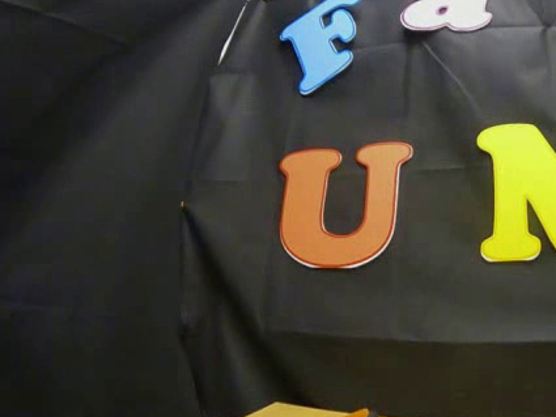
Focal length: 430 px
How far from the camera would you say pixel (228, 378) is? A rough figure will do.
89 centimeters or so.
distance pixel (151, 391) and pixel (213, 118)
A rough figure will do.
~71 centimeters
Camera distance of pixel (353, 311)? A rough figure will do.
Estimated at 73 centimeters.
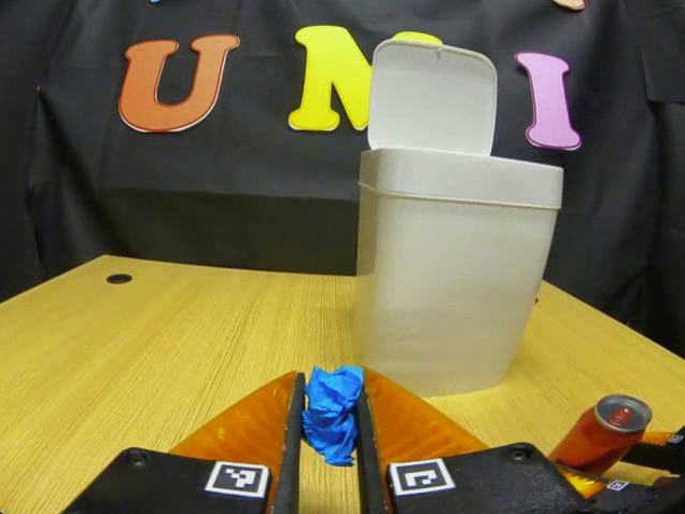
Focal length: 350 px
How far from the camera would you say pixel (236, 24) is? A rough figure will do.
59 centimeters or so.
distance pixel (479, 249) and pixel (224, 5)
A rough figure will do.
~83 centimeters
Camera distance of pixel (605, 295)? A rough figure will do.
Estimated at 72 centimeters.
